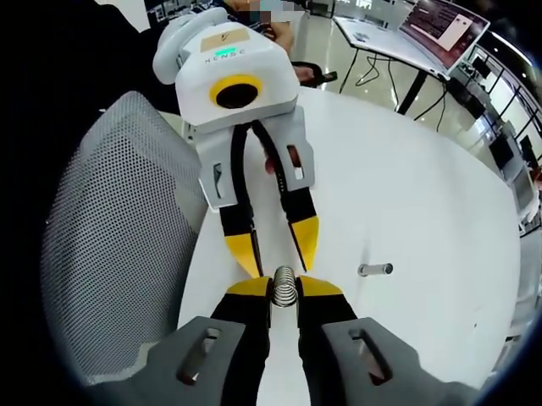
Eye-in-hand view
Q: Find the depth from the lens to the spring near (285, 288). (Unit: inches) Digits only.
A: 4.1
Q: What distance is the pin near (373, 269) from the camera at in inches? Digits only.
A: 6.4
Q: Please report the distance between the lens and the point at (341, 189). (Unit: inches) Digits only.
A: 9.5
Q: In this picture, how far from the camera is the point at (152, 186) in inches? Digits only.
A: 6.8
